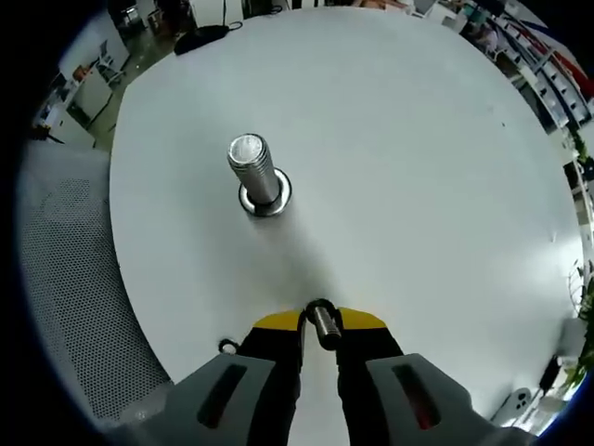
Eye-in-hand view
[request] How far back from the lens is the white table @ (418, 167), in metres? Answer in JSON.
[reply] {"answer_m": 0.157}
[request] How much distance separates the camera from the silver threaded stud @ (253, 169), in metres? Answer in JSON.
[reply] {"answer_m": 0.084}
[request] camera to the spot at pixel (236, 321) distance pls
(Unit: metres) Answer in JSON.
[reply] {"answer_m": 0.124}
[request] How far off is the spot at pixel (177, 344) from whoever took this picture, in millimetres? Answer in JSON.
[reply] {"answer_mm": 114}
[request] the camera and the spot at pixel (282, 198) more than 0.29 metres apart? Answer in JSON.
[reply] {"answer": false}
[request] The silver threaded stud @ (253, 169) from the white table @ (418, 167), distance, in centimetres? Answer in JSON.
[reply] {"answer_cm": 14.7}
